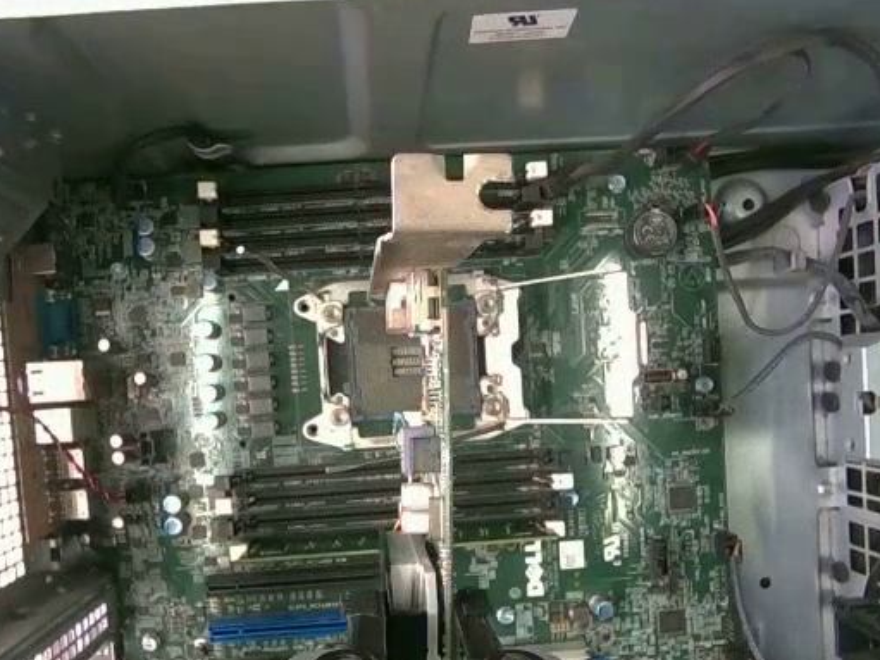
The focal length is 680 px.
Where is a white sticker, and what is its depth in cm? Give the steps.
Location: (520, 23)
Endpoints: (470, 29), (573, 23)
Size in the image = √((573 − 470)² + (29 − 23)²) = 103 px
True size ≈ 3.1 cm
Distance from the camera = focal length × true size / size in the image = 680 × 3.1 / 103 = 20.5 cm
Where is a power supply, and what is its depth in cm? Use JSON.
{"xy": [195, 78], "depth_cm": 22.5}
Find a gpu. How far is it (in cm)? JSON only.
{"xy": [441, 217], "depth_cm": 11.8}
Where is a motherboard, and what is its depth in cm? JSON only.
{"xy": [524, 564], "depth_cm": 31.5}
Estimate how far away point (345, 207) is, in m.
0.304
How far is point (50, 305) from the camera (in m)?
0.297
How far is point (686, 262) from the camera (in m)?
0.312
